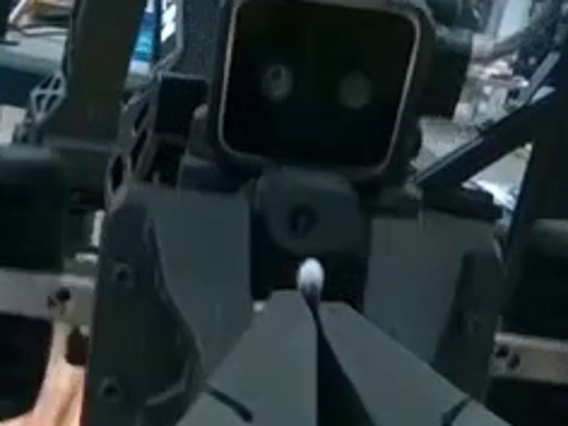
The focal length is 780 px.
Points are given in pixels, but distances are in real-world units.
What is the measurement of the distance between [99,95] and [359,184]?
0.362 metres

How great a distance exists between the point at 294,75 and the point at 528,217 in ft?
1.497

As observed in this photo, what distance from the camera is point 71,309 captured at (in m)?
0.170

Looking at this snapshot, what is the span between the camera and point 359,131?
187mm

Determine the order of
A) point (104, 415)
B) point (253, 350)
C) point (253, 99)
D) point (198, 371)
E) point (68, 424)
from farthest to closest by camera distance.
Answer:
point (68, 424) → point (253, 99) → point (104, 415) → point (198, 371) → point (253, 350)

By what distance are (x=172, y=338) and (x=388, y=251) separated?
4.7 cm

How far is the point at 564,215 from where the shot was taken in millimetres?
595

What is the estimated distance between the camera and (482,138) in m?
0.579

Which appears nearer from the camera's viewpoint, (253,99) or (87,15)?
(253,99)

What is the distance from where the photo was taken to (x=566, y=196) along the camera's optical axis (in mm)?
591

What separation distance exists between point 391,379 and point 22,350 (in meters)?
0.122

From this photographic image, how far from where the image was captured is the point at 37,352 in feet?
0.589

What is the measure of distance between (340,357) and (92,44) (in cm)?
44.8

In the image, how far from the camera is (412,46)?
0.177m

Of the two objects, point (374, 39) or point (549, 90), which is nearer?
point (374, 39)

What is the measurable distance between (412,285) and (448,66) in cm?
5.6

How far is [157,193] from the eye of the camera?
0.521 feet

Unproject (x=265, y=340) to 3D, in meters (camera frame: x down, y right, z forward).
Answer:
(0.015, -0.002, 0.090)

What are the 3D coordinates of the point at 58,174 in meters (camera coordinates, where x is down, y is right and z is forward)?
(-0.008, -0.050, 0.169)

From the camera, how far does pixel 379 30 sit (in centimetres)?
17.6

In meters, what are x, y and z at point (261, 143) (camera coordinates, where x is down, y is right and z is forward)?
(-0.017, -0.006, 0.187)

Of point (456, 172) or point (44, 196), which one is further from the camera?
point (456, 172)

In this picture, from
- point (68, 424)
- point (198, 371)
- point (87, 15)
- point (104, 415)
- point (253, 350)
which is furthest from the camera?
point (87, 15)
